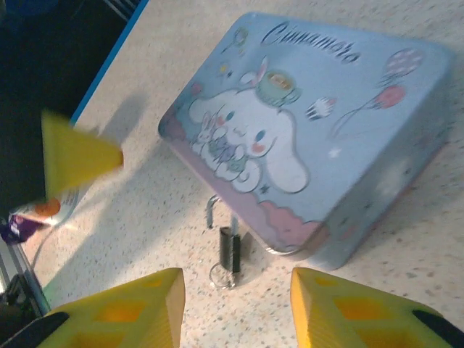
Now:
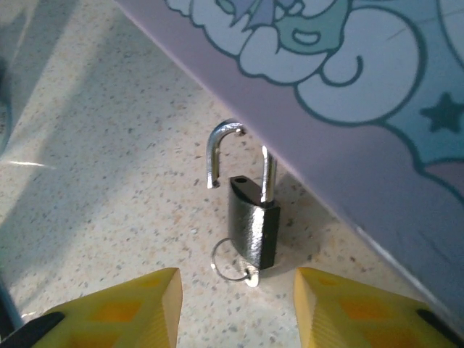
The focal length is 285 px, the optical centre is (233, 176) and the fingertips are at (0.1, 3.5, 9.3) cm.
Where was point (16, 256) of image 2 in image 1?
[68, 294]
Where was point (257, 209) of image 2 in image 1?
[232, 238]
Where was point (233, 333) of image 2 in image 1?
[220, 321]
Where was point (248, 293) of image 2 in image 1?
[229, 295]
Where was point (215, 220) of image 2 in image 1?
[213, 253]
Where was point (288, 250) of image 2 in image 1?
[252, 266]
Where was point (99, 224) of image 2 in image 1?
[138, 263]
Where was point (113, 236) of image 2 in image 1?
[147, 270]
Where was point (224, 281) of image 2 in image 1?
[216, 289]
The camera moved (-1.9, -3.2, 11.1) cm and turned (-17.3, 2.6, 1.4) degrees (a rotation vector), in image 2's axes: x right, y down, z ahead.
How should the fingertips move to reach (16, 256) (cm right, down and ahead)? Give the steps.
Match in image 1: (68, 294)
Lens distortion: small
Corrected for the turn = (68, 294) rotated by (17.3, -2.6, -1.4) degrees = (65, 207)
Shift in x = 65 − 16 = 49 px
Pixels from centre = 65 − 233 = -168 px
Depth = (focal length × move right − pixels from centre × move ahead) ÷ shift = (285 × (-1.9) − (-168) × 11.1) ÷ 49 = (-541.5 − (-1864.8)) ÷ 49 = 1323.3 ÷ 49 = 27.0 cm
Right of the camera ≈ -20.9 cm
Down from the camera ≈ 7.6 cm
Offset = (right, down, depth) − fingertips = (-20.9, 7.6, 27.0) − (0.1, 3.5, 9.3) = (-21.0, 4.1, 17.7) cm
Between the fingers? no
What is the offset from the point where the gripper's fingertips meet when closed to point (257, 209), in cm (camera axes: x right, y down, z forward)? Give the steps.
Match in image 1: (232, 238)
Lens distortion: small
Corrected for the turn = (232, 238) rotated by (17.3, -2.6, -1.4) degrees = (220, 151)
Shift in y = 151 − 209 = -58 px
Pixels from centre = 151 − 176 = -25 px
Depth = (focal length × move down − pixels from centre × move ahead) ÷ shift = (285 × (-3.2) − (-25) × 11.1) ÷ (-58) = (-912 − (-277.5)) ÷ (-58) = -634.5 ÷ (-58) = 10.9 cm
Right of the camera = (x − centre x) × depth ÷ focal length = (257 − 233) × 10.9 ÷ 285 = 0.9 cm
Down from the camera = (y − centre y) × depth ÷ focal length = (209 − 176) × 10.9 ÷ 285 = 1.3 cm
Offset = (right, down, depth) − fingertips = (0.9, 1.3, 10.9) − (0.1, 3.5, 9.3) = (0.8, -2.2, 1.6) cm
Between the fingers? no
